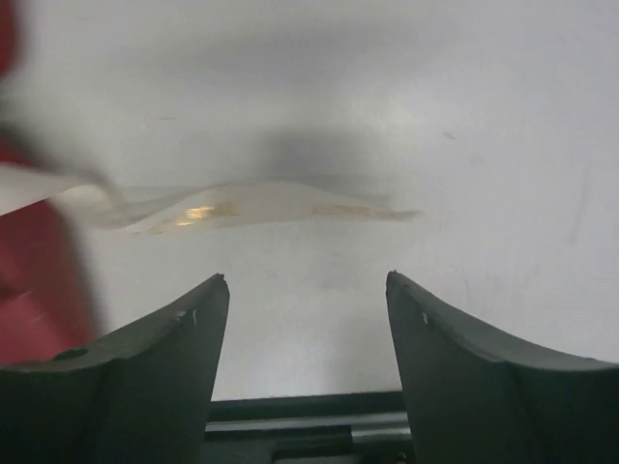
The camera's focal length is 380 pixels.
the spot at pixel (463, 376) depth from viewpoint	3.0 inches
more remote of the spot at pixel (194, 92) and the spot at pixel (200, 348)	The spot at pixel (194, 92)
estimated depth of the spot at pixel (182, 94)	8.4 inches
distance between the spot at pixel (182, 94) and the spot at pixel (194, 92)	0.3 inches
